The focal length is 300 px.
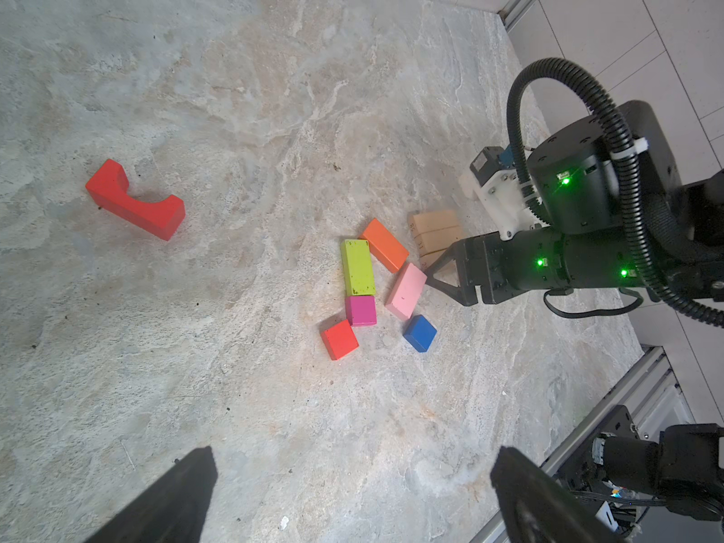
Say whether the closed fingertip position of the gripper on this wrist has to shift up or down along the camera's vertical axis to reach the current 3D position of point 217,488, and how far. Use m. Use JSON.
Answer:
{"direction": "down", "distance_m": 0.112}

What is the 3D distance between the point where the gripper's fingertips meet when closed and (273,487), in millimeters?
220

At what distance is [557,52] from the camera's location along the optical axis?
67.0cm

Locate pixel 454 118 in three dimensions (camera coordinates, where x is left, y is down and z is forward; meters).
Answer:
(-0.151, -0.232, 0.516)

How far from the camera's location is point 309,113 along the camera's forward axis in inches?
15.10

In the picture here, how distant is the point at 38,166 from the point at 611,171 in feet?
1.399

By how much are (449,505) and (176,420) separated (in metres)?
0.296

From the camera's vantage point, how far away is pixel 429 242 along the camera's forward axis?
398 mm

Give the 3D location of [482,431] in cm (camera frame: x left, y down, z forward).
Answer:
(-15.1, 18.9, 37.4)

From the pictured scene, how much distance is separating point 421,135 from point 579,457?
492 mm

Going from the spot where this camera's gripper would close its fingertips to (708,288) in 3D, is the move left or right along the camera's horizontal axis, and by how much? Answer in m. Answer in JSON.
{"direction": "right", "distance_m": 0.216}

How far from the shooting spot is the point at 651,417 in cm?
54.2

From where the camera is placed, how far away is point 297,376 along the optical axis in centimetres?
29.1

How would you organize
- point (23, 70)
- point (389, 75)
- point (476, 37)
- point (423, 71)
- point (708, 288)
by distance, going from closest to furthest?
point (708, 288) → point (23, 70) → point (389, 75) → point (423, 71) → point (476, 37)

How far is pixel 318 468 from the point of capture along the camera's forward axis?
0.277 m

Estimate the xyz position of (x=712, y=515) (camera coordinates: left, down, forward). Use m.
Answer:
(-0.381, 0.247, 0.324)

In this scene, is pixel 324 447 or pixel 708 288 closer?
pixel 708 288

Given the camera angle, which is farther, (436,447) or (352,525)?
(436,447)

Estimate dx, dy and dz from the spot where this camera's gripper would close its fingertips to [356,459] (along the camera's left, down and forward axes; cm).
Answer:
(0.2, 12.2, 20.5)

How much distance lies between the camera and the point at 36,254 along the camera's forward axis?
229mm

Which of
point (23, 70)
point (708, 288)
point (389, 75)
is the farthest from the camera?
point (389, 75)

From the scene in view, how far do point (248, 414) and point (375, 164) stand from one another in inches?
12.39

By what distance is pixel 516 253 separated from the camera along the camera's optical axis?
0.307 meters

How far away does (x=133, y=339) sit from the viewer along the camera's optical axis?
24.2 cm

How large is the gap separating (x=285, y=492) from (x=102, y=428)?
15.4 centimetres

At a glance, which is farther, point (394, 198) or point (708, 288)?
point (394, 198)

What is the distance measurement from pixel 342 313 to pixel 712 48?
0.700 meters
